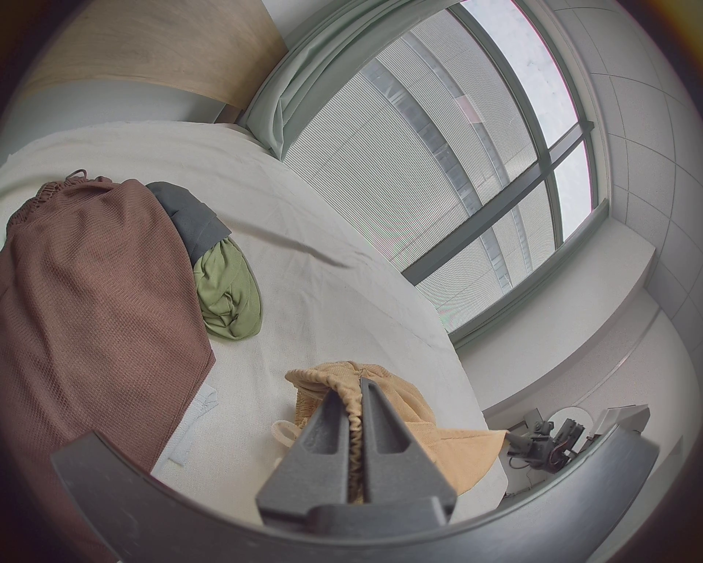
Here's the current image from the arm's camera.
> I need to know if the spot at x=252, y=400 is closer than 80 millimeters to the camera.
No
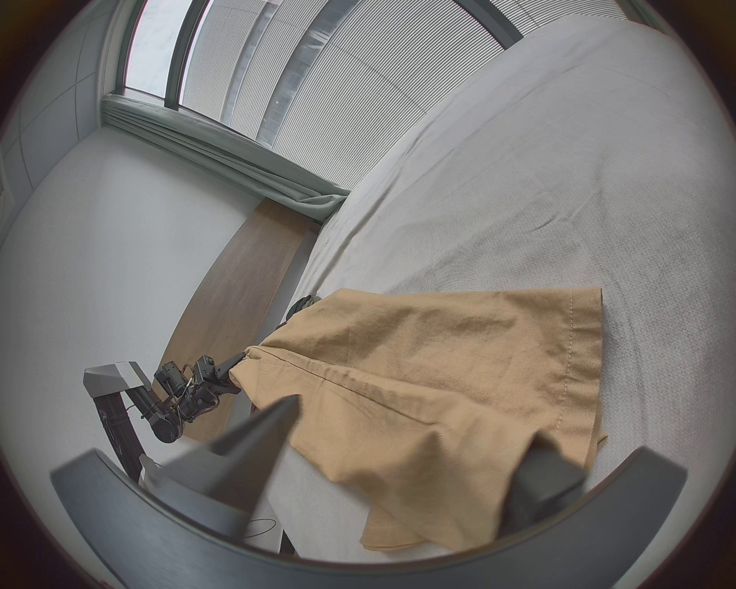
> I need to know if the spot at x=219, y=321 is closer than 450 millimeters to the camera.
No
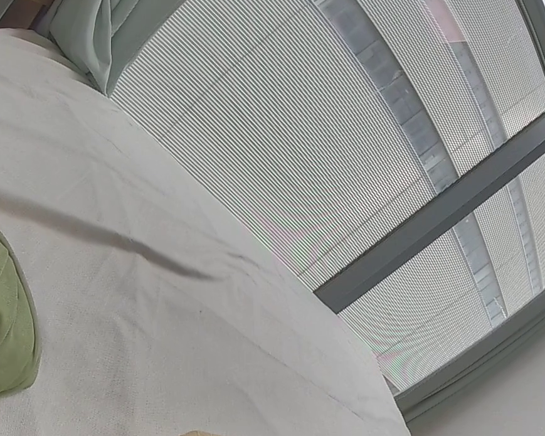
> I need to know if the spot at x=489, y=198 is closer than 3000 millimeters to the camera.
Yes
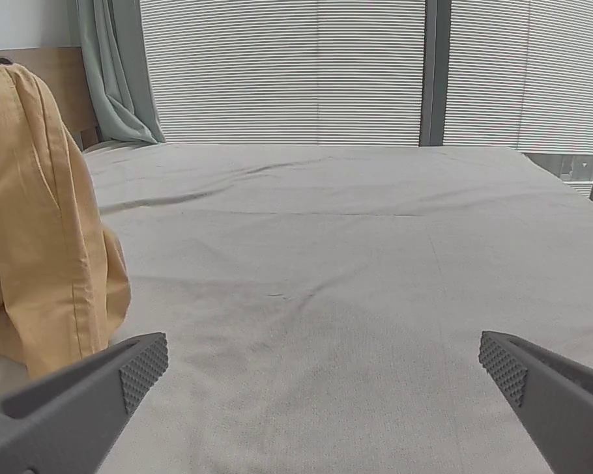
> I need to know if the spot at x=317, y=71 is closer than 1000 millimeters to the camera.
No
